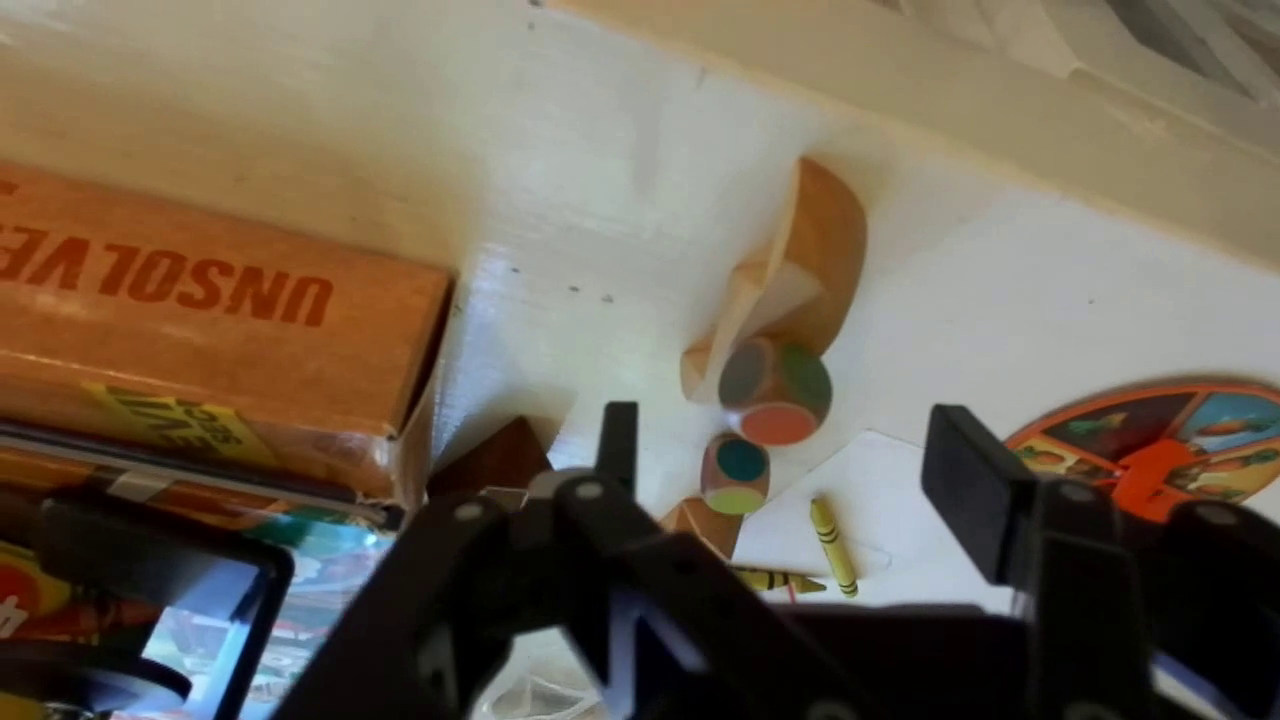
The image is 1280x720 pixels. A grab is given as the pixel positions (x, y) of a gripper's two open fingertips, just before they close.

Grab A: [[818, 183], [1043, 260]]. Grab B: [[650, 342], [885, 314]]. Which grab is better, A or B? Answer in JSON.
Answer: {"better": "B", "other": "misses"}

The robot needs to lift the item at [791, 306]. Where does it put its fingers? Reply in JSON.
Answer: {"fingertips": [[681, 292], [846, 346]]}

